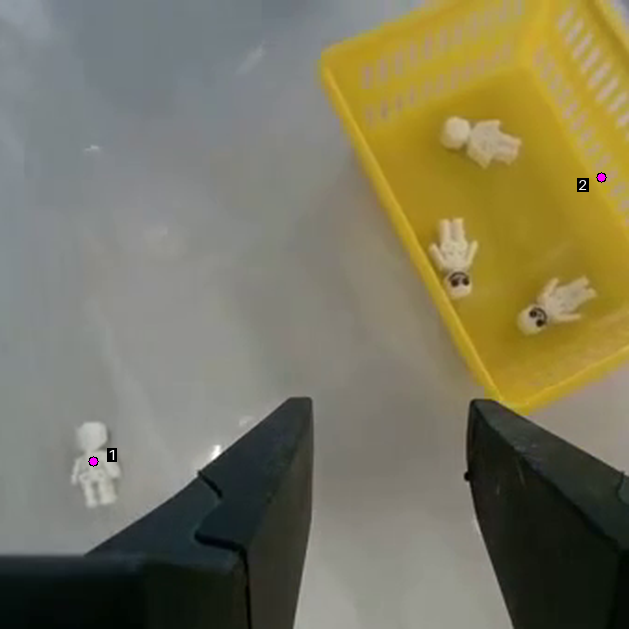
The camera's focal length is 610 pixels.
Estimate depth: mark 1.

24.9 centimeters

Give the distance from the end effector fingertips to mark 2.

20.4 centimeters

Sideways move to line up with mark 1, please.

left by 11.6 centimeters

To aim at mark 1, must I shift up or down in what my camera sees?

down

